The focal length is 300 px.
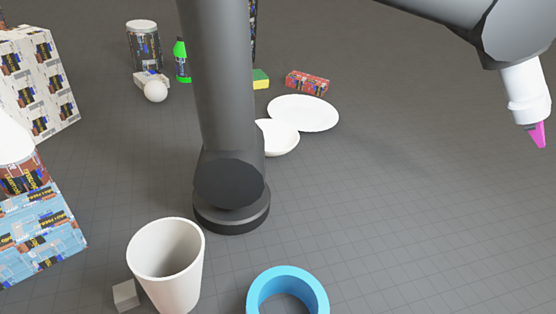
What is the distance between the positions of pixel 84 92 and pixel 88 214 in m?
0.45

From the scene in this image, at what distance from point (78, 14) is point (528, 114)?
1.60 m

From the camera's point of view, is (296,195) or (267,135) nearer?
(296,195)

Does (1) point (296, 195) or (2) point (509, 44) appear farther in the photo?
(1) point (296, 195)

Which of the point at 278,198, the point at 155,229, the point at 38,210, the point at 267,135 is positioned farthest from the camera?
the point at 267,135

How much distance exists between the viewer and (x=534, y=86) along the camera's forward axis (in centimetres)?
42.6

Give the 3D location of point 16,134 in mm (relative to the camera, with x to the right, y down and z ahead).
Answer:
(-359, -31, 416)

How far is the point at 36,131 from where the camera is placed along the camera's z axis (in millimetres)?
618

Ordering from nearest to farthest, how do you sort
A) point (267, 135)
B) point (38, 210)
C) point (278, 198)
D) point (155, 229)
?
1. point (155, 229)
2. point (38, 210)
3. point (278, 198)
4. point (267, 135)

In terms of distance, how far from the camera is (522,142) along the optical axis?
32.68 inches

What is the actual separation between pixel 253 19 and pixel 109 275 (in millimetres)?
833

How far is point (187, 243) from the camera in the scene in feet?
1.29

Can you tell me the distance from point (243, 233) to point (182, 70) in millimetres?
584

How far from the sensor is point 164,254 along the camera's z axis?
0.40 m

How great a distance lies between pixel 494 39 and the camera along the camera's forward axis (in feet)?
1.25

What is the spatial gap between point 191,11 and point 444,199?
1.897 ft

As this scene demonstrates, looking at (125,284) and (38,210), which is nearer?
(125,284)

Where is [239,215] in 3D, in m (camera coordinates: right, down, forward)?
(-0.062, 0.095, 0.490)

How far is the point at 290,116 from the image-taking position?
0.81 m

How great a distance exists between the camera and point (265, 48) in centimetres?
120.2

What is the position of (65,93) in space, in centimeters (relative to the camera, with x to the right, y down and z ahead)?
(-46.1, -13.7, 65.7)

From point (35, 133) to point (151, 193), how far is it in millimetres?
293

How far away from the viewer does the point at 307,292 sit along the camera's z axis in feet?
1.33
